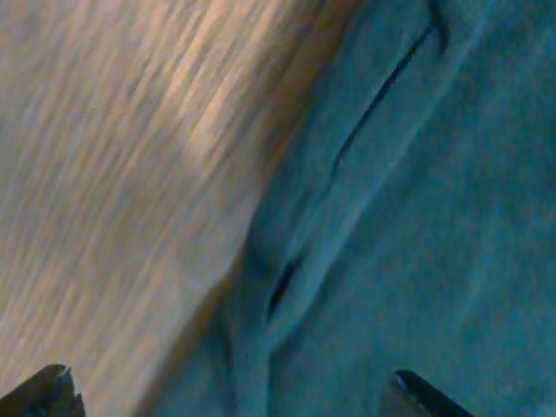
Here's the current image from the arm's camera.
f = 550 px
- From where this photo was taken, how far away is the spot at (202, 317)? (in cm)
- 16.3 centimeters or so.
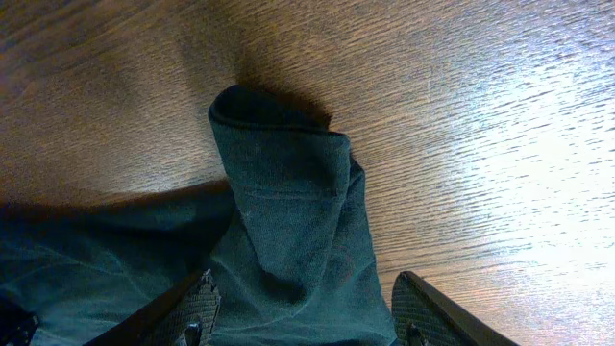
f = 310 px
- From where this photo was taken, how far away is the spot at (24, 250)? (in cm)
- 19.3 centimeters or so.
